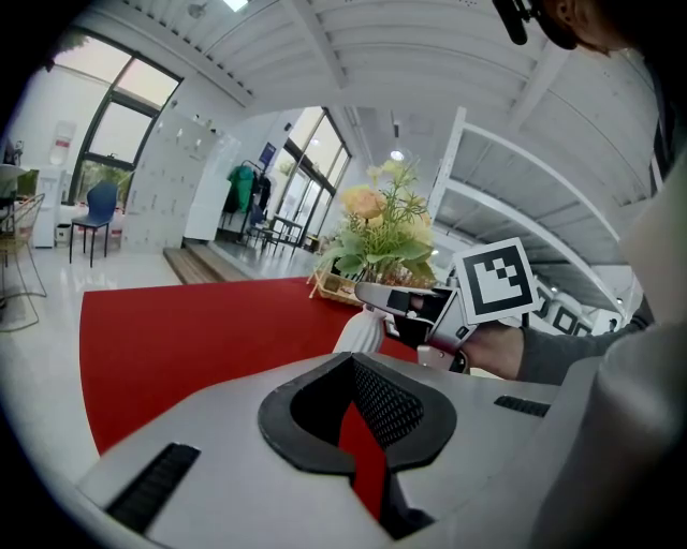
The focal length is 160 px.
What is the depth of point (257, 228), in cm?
282.4
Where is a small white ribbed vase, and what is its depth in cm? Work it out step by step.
Pixel: (363, 332)
Endpoints: (346, 326), (382, 343)
Apparent size = √((382 − 346)² + (343 − 326)²) = 40 px
Physical size ≈ 5.6 cm
Distance from the camera = focal length × physical size ÷ apparent size = 160 × 5.6 ÷ 40 = 22.4 cm
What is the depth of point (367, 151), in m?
5.251
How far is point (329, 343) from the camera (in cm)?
31.2
